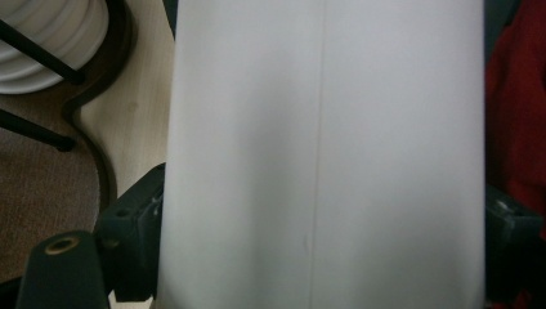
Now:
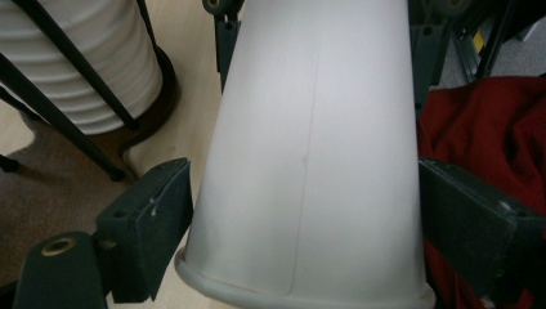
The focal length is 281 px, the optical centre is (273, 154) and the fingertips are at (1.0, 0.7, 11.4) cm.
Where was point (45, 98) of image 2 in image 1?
out of view
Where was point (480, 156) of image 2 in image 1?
[516, 95]
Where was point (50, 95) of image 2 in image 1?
out of view
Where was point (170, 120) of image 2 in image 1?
[127, 69]
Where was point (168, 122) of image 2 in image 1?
[124, 72]
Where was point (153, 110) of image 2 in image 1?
[101, 56]
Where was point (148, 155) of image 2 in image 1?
[104, 115]
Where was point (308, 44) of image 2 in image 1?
out of view
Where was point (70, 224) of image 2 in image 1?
[14, 207]
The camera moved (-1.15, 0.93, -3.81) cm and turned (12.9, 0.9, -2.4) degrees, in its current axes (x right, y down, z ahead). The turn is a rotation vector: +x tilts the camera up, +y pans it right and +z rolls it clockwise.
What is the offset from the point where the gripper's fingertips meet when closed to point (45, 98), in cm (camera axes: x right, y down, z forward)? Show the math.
In image 1: out of view, so can't triangulate
Depth ≈ 10.8 cm
Right of the camera = (x - centre x) * depth / focal length = (45 - 273) * 10.8 / 281 = -8.8 cm
Down from the camera = (y - centre y) * depth / focal length = (98 - 154) * 10.8 / 281 = -2.2 cm
From the fingertips = (right, down, depth) - fingertips = (-8.8, -2.2, 10.8) - (1.0, 0.7, 11.4) = (-9.8, -2.9, -0.6) cm
Would closing now pinch that exact spot? no
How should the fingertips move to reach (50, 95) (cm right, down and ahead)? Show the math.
In image 1: out of view, so can't triangulate
Depth ≈ 14.9 cm
Right of the camera ≈ -12.0 cm
Down from the camera ≈ -3.2 cm
From the fingertips = (right, down, depth) - fingertips = (-12.0, -3.2, 14.9) - (1.0, 0.7, 11.4) = (-13.0, -3.9, 3.5) cm
Would closing now pinch that exact spot? no
